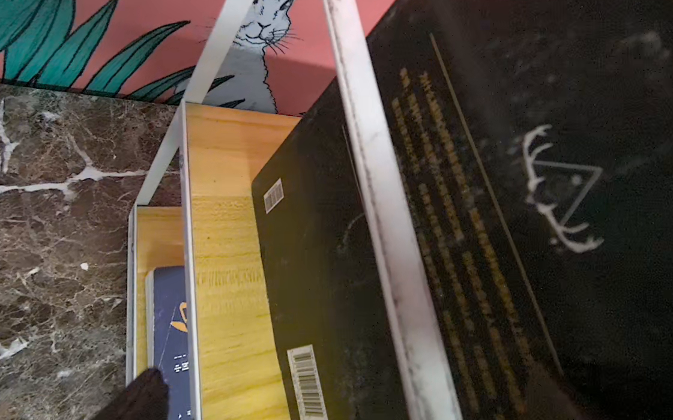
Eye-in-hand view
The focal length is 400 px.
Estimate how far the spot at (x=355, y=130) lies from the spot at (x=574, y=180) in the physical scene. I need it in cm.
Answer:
4.9 centimetres.
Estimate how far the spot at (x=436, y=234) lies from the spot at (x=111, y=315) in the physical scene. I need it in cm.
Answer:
35.4 centimetres.
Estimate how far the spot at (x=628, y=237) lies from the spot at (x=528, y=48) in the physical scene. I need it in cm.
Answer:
4.5 centimetres.
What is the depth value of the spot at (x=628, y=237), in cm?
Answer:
7.9 centimetres.
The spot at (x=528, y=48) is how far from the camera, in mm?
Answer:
93 millimetres.
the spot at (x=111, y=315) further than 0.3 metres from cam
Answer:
Yes.
